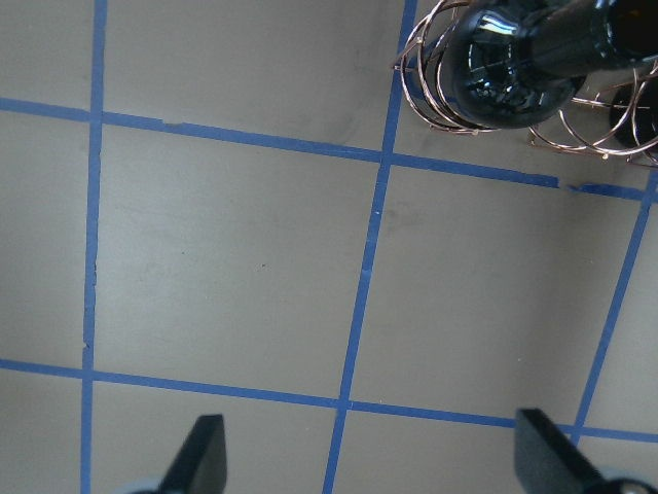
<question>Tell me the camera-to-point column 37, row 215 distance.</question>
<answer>16.3 inches</answer>
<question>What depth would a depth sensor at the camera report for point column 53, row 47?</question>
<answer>15.0 inches</answer>
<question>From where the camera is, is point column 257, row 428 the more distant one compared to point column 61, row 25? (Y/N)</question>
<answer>Y</answer>
